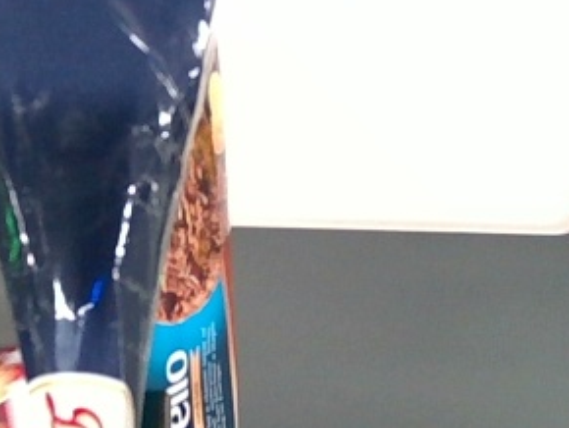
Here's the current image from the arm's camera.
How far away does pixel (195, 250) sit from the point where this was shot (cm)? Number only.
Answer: 15.1
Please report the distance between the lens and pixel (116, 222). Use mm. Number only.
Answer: 104
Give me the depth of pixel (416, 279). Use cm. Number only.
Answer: 52.7
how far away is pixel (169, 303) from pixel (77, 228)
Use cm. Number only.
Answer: 4.7
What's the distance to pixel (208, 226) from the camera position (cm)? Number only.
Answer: 15.4
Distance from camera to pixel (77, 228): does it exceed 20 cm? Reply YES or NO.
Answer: NO.
